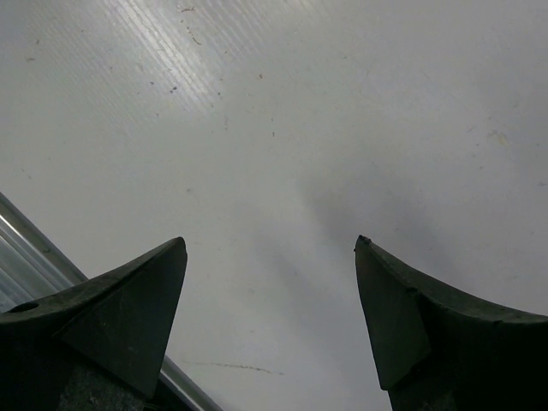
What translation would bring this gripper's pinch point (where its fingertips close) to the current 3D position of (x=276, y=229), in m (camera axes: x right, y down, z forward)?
(0.002, 0.001, 0.115)

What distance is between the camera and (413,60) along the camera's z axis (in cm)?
21.1

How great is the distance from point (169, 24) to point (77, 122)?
0.340ft

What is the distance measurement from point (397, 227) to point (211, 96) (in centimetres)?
16.5

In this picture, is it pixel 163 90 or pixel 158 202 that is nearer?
pixel 163 90

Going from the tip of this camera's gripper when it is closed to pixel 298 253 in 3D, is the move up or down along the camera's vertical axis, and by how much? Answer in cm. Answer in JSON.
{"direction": "down", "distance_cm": 2.1}

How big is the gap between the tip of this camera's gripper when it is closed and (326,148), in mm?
112

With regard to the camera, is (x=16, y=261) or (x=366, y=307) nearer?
(x=366, y=307)

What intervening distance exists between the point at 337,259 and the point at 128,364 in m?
0.193

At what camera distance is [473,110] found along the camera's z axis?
217 millimetres

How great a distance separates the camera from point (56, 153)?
0.265 meters

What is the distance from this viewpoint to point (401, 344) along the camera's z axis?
0.090 meters

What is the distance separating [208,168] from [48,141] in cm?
13.1

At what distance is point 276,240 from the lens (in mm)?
267

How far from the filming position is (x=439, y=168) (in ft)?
0.762

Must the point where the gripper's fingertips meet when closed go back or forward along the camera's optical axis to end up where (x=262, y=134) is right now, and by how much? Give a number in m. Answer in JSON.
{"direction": "forward", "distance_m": 0.091}

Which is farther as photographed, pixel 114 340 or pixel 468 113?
pixel 468 113

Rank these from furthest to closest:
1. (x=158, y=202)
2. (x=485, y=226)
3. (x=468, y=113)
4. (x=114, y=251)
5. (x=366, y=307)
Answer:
(x=114, y=251) > (x=158, y=202) > (x=485, y=226) > (x=468, y=113) > (x=366, y=307)

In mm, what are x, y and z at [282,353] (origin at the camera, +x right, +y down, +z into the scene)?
(1, 137, 307)

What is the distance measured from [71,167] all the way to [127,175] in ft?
0.156

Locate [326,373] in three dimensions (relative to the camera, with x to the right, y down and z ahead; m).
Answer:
(0.042, 0.157, 0.309)

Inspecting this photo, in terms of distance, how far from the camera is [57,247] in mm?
296

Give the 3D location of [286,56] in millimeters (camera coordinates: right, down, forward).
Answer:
(4, -97, 220)

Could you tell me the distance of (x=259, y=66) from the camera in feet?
0.734

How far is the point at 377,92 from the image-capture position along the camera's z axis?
221 mm

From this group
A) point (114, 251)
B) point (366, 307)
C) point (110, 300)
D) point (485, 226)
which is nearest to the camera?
point (110, 300)

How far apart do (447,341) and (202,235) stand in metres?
0.230
